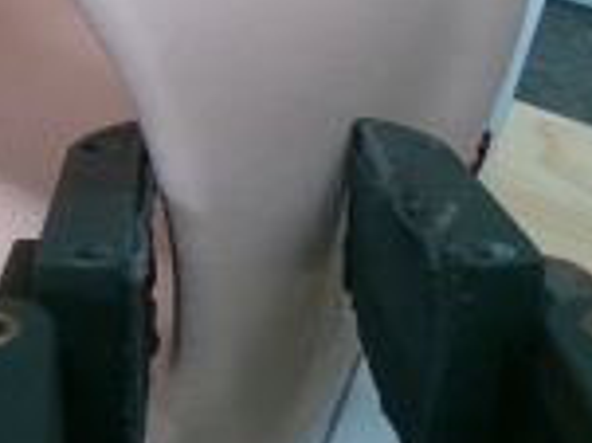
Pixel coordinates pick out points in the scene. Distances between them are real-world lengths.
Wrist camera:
The distance separating the spot at (582, 41) and the spot at (115, 292) is roughly 1193 mm.
The camera's distance to the spot at (437, 441) comes out to 82 mm.
Of the spot at (468, 409) and the spot at (582, 41), the camera is farther from the spot at (582, 41).
A string stretched from the spot at (444, 339) to the spot at (468, 409) would measure 8 mm.
The real-world distance between the spot at (437, 441) and the spot at (531, 335) is approximately 13 mm.
The depth of the spot at (531, 335) is 78 mm.
